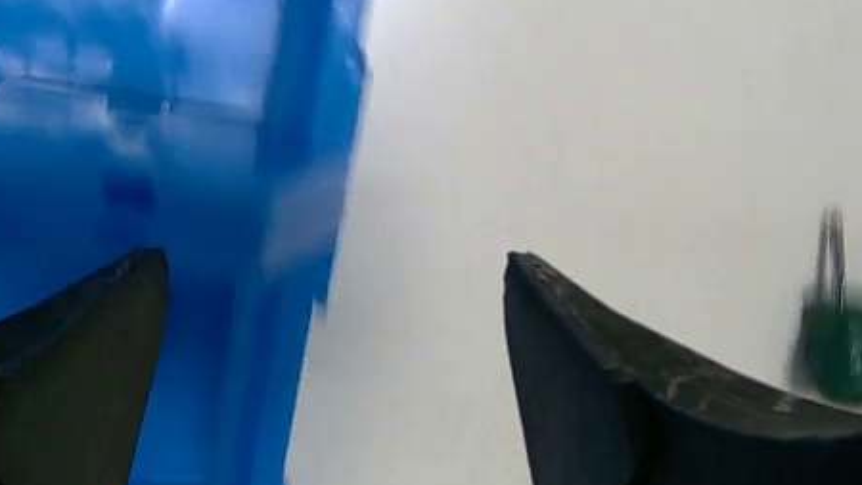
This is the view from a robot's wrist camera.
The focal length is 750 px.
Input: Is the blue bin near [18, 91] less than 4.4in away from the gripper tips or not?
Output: No
